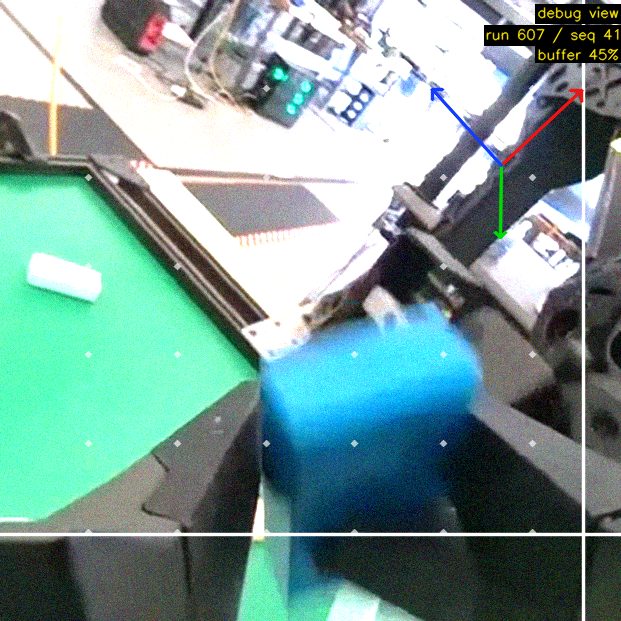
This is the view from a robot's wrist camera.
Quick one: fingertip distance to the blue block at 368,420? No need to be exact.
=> roughly 1 inch
